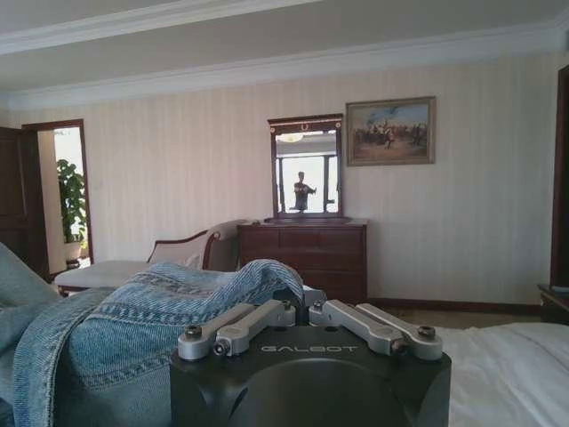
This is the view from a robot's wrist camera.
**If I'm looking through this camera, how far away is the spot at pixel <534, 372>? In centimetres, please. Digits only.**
103.0

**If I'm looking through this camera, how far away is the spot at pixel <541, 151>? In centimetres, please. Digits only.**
299.6

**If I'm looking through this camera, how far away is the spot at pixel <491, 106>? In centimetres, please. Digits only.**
306.2

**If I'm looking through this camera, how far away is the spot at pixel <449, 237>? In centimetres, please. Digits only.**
325.1

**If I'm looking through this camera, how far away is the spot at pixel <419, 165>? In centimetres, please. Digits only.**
326.1

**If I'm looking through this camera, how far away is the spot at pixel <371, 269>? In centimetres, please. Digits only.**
346.1

